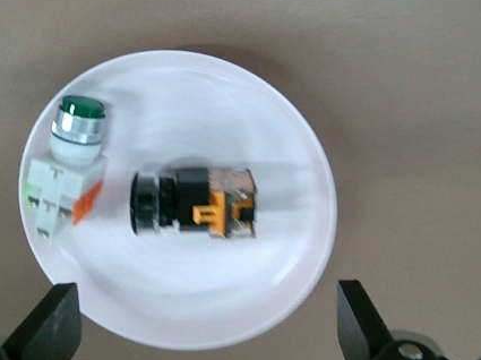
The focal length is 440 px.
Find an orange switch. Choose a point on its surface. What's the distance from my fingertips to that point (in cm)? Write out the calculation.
Where the fingertips would meet: at (208, 289), depth: about 16.4 cm
Orange switch: at (195, 202), depth: about 23.4 cm
Forward = object depth - fingertip depth = 23.4 - 16.4 = 7.0 cm
Right of the fingertips: about -1.1 cm
Down from the fingertips: about -2.1 cm
Total distance = sqrt(forward^2 + right^2 + down^2) = sqrt(7.0^2 + (-1.1)^2 + (-2.1)^2) = 7.4 cm
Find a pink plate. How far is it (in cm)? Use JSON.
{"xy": [246, 117], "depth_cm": 25.3}
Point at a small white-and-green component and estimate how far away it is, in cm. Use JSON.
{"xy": [66, 168], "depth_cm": 23.6}
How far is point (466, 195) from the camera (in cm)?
25.8
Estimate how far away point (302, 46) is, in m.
0.245
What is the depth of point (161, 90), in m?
0.252
